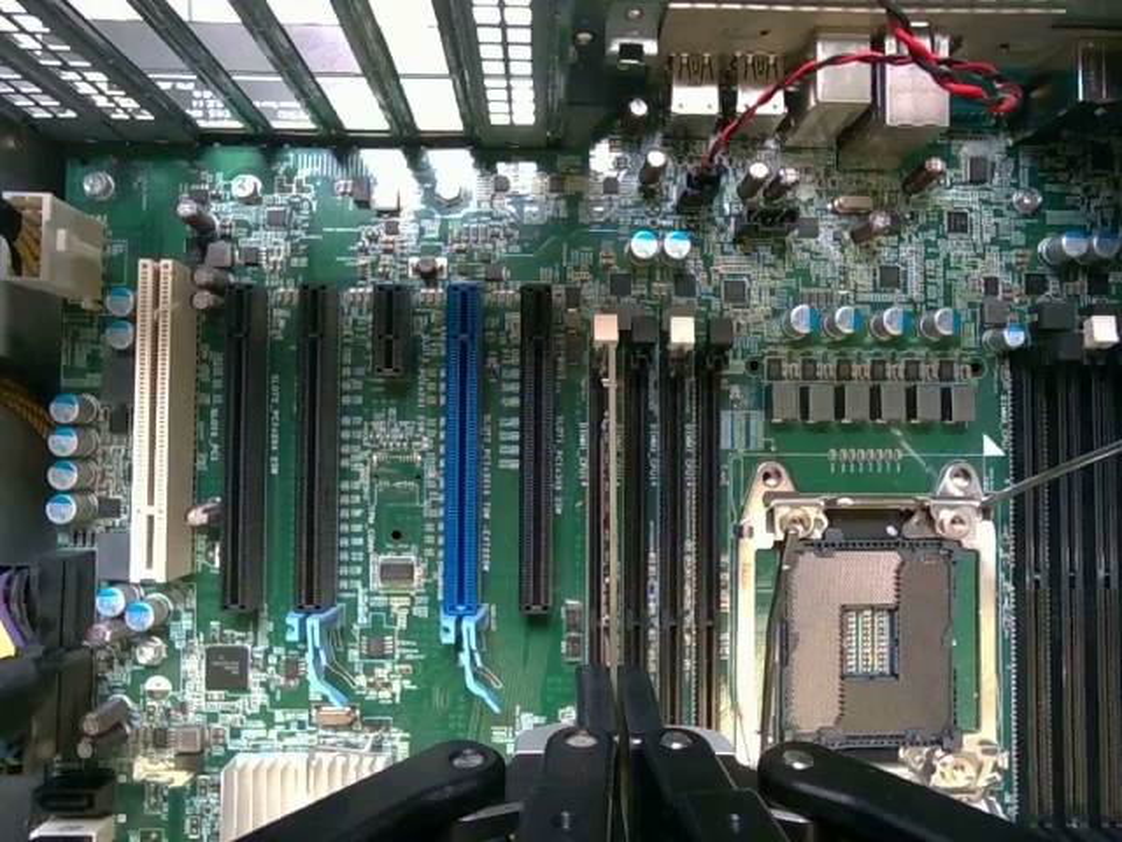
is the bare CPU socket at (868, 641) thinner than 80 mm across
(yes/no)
Yes

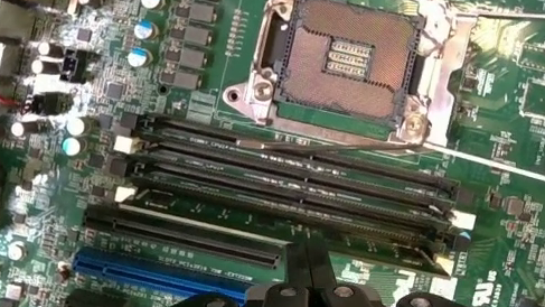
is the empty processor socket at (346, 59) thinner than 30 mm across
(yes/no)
No

